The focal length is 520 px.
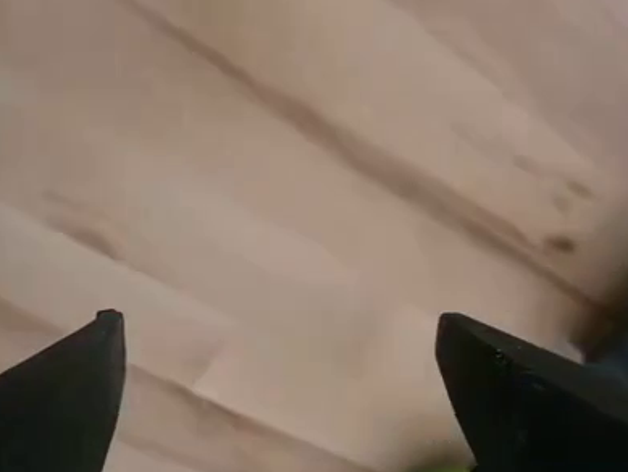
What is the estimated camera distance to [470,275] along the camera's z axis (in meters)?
0.247

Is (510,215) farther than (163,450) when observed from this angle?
No

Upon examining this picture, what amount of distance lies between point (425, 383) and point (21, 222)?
0.204 meters

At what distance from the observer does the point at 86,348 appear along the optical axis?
0.266 feet

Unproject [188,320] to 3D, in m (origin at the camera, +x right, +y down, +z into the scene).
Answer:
(-0.057, 0.038, 0.230)

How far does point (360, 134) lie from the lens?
20.9 centimetres

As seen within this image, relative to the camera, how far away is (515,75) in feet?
0.694

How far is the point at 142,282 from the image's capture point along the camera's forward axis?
217mm

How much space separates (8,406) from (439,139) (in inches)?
7.41

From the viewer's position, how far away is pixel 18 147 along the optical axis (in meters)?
0.184

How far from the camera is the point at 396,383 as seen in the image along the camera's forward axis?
0.877ft

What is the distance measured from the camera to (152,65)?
182 mm

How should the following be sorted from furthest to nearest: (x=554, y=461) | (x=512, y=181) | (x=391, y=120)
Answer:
(x=512, y=181)
(x=391, y=120)
(x=554, y=461)

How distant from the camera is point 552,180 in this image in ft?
0.768

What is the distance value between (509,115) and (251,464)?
0.209 m

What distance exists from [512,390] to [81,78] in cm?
16.8

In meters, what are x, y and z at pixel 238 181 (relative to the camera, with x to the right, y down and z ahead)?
(-0.031, -0.022, 0.207)

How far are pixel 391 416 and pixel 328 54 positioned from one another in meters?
0.183

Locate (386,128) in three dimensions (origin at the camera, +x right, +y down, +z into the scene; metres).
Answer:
(0.027, -0.042, 0.210)

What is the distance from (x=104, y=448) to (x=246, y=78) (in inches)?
5.54

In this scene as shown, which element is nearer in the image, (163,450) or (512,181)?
(512,181)

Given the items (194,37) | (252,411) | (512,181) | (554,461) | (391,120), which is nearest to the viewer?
(554,461)

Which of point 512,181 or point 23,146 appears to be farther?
point 512,181
